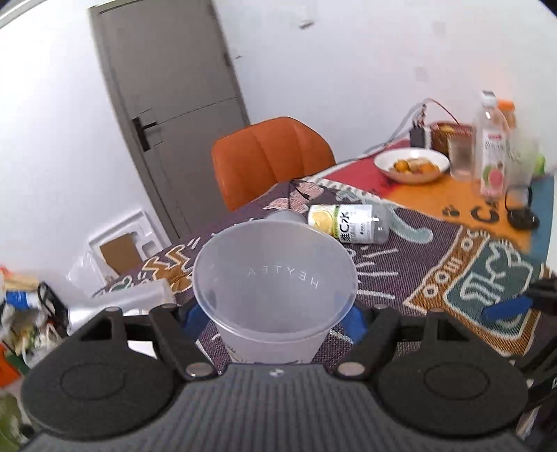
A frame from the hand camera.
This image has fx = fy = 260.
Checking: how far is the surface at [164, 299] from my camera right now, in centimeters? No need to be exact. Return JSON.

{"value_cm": 36}

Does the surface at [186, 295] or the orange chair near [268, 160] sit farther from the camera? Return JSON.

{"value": "orange chair near [268, 160]"}

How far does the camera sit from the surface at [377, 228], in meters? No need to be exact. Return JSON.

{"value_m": 0.38}

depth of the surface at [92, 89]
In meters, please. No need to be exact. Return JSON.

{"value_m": 1.13}

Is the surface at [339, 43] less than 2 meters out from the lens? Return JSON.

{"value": true}

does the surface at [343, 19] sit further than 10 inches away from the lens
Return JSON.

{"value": true}

